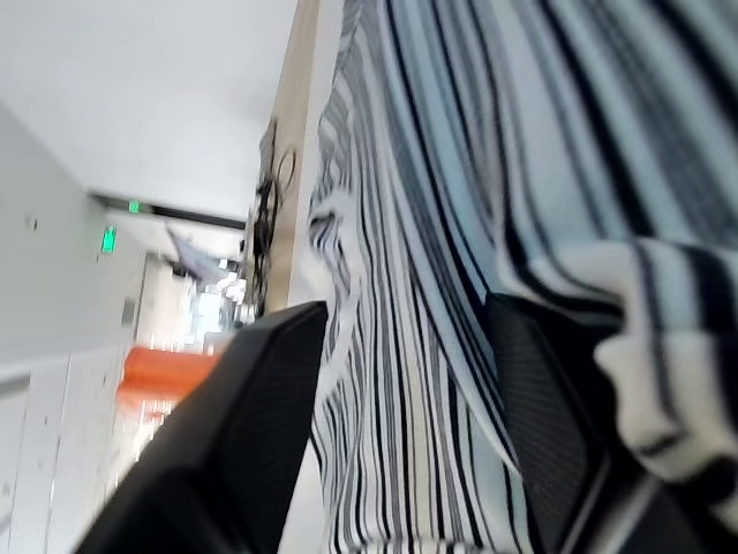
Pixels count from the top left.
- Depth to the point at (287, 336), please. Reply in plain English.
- It's 7.4 centimeters away.
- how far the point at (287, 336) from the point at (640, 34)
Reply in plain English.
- 10.5 centimeters or so.
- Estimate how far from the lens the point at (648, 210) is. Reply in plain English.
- Maybe 7.5 centimeters.
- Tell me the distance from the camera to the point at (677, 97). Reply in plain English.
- Close to 7.3 centimeters.
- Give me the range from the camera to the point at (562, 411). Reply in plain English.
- 6.2 centimeters.
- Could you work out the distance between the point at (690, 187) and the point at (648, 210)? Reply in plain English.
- Straight line: 0.8 centimeters.
